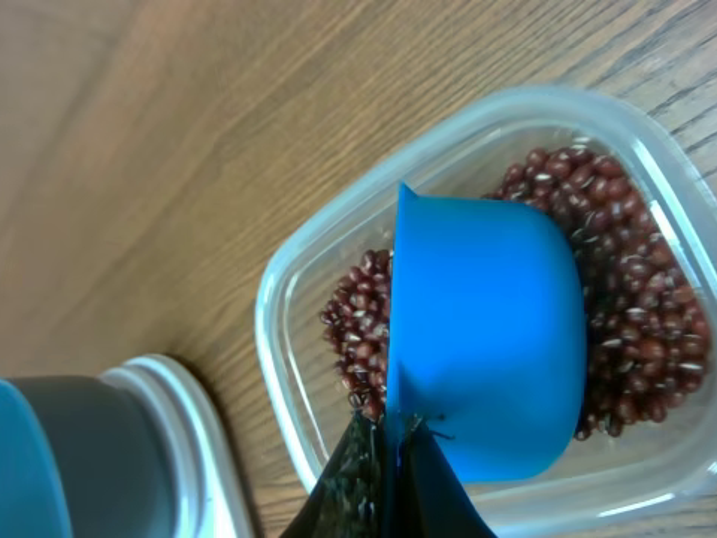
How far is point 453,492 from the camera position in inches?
2.48

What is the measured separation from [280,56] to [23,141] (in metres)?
0.356

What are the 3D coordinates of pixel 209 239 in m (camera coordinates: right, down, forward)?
(-0.101, -0.020, 0.344)

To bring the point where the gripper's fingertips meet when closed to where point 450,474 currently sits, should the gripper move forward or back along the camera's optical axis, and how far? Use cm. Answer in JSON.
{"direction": "back", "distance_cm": 2.7}

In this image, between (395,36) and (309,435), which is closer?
(309,435)

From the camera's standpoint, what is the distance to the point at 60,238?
508 millimetres

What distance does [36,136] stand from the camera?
502 mm

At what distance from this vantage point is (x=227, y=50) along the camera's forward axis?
1.048ft

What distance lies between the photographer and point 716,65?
15.1 cm

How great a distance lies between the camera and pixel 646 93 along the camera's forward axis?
165 millimetres

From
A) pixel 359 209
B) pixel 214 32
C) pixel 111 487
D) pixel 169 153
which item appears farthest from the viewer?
pixel 169 153

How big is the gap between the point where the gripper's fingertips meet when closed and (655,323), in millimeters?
86

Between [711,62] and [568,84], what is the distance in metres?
0.048

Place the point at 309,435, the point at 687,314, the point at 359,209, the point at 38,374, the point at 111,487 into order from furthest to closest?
the point at 38,374
the point at 111,487
the point at 309,435
the point at 359,209
the point at 687,314

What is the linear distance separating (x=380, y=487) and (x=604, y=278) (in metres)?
0.107

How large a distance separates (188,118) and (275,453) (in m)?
0.236

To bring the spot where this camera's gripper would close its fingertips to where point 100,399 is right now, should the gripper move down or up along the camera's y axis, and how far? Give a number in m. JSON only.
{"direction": "down", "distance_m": 0.044}

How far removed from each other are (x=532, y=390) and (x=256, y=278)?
233mm

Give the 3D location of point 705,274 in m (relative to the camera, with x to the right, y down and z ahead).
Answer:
(0.075, 0.001, 0.098)

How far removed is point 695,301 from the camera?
12.2cm

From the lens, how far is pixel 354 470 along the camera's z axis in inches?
2.76

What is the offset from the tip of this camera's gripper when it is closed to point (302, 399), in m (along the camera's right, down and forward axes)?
(-0.030, 0.018, 0.101)

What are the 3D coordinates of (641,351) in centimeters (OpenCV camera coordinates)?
(8.3, 2.4, 13.4)

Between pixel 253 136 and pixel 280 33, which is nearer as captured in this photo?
pixel 280 33

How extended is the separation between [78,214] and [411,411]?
0.474m

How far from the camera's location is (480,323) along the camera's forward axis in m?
0.105
